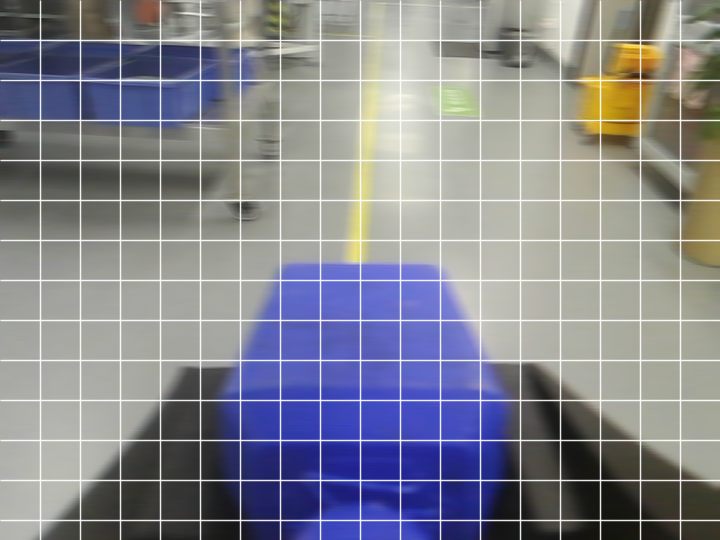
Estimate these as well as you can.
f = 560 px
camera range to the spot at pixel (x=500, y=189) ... 2.64m
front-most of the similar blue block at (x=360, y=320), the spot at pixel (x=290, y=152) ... the similar blue block at (x=360, y=320)
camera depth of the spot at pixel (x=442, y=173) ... 2.78m
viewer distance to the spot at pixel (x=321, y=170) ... 2.77m
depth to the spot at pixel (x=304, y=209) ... 2.38m
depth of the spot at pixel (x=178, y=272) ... 1.93m
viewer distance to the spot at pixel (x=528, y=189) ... 2.65m
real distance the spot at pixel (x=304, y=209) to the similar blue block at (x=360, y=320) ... 2.30m
